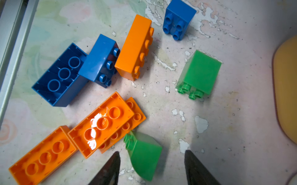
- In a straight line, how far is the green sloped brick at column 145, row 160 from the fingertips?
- 0.009m
